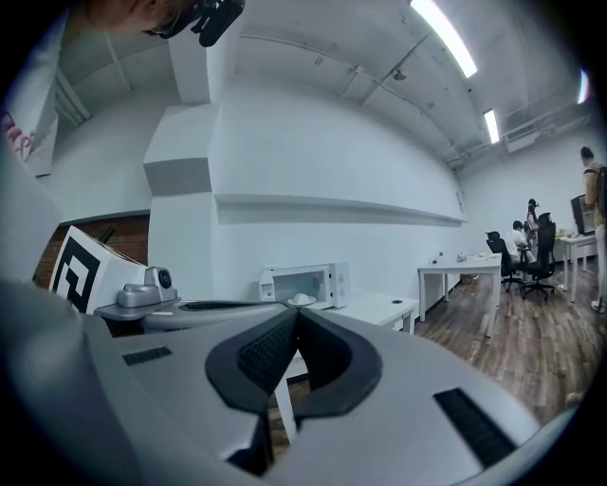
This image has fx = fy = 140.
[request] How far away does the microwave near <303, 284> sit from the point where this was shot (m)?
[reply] The depth is 0.975m.
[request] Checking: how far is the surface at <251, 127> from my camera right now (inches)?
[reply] About 36.2in from the camera.
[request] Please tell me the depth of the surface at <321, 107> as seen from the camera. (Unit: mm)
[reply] It's roughly 1214mm from the lens.
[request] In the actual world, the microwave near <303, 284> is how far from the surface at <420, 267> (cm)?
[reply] They're about 166.5cm apart.
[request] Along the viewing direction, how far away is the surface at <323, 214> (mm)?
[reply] Close to 1195mm.
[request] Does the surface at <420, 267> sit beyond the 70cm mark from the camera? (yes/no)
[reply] Yes.
